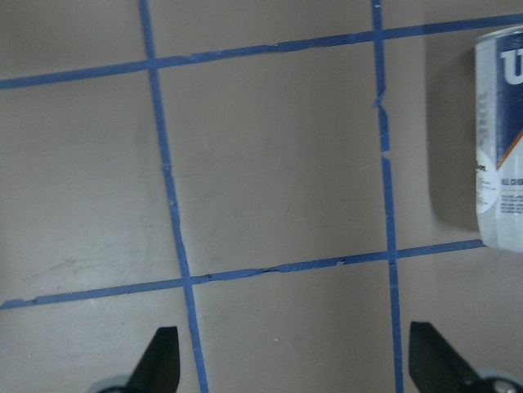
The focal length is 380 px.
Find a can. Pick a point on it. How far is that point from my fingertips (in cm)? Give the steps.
Where the fingertips would meet: at (291, 336), depth ≈ 16.0 cm
Can: at (498, 48), depth ≈ 34.4 cm
Ahead = object depth − fingertip depth = 34.4 − 16.0 = 18.4 cm
Right of the fingertips ≈ 20.2 cm
Down from the fingertips ≈ -19.3 cm
Distance = √(ahead² + right² + down²) = √(18.4² + 20.2² + (-19.3)²) = 33.5 cm
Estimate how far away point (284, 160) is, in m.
0.412
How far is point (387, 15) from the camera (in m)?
0.389
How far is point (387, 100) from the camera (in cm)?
40.4
